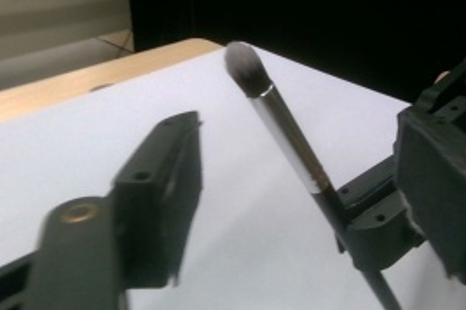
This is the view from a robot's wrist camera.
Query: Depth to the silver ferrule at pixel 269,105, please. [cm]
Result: Its depth is about 9.3 cm.
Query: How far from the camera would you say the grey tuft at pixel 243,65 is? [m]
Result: Depth: 0.088 m.
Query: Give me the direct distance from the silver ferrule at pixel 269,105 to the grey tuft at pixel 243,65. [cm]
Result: Roughly 1.2 cm in a straight line.
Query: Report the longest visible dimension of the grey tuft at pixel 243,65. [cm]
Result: around 1.4 cm
